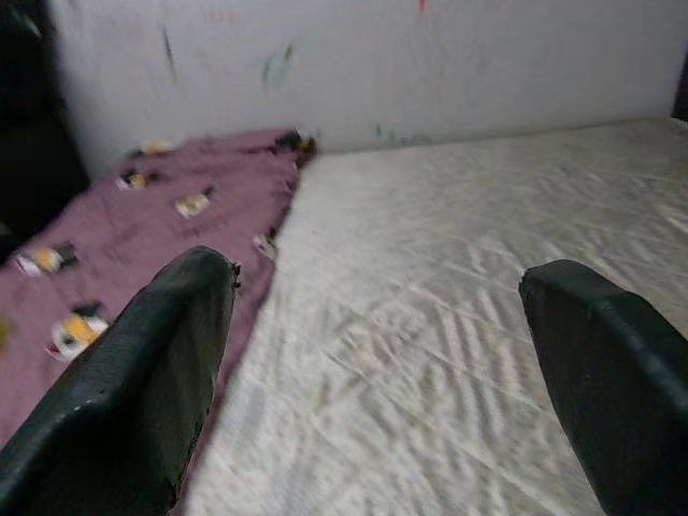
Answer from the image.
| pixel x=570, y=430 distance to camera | 8.5 centimetres |
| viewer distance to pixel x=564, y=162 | 105.6 centimetres |
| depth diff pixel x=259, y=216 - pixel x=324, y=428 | 43.2 centimetres |
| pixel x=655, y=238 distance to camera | 75.1 centimetres |
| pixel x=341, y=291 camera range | 72.7 centimetres |
